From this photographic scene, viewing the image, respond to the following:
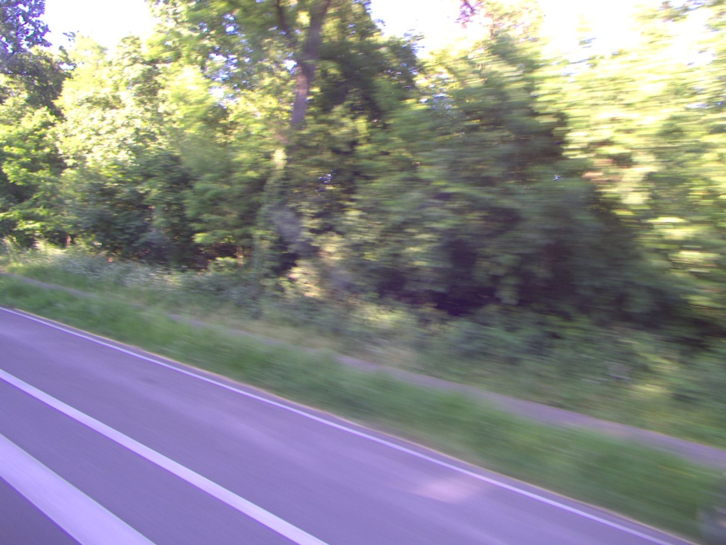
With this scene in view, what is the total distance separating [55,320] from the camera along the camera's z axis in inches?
370

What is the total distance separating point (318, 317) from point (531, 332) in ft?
15.9

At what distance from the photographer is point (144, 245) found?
17.9m

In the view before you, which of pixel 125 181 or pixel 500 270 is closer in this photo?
pixel 500 270

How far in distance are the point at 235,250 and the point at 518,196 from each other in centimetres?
1246

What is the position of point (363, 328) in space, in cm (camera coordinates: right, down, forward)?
(1, 119, 993)

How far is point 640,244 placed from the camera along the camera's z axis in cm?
798

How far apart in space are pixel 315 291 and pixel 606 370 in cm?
797

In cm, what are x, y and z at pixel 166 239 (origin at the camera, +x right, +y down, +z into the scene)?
(-721, -118, 1711)

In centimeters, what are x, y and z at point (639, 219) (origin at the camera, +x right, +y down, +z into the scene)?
(537, -99, 839)

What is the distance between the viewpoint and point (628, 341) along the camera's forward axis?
292 inches

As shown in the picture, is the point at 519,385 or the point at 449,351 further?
the point at 449,351

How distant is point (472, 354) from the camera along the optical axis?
8567 millimetres

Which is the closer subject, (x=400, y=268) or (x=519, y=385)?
(x=519, y=385)

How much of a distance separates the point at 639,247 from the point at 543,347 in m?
2.69

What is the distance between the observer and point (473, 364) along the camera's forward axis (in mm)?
8499

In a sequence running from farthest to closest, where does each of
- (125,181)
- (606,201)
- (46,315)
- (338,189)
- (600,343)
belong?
(125,181) → (338,189) → (46,315) → (606,201) → (600,343)

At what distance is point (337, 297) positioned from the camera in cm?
1218

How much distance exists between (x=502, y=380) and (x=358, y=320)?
3807mm

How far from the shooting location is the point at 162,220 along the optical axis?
53.8 feet

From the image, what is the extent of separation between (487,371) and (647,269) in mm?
3364

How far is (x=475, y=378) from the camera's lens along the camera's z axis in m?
8.26

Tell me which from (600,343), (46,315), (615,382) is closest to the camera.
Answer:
(615,382)
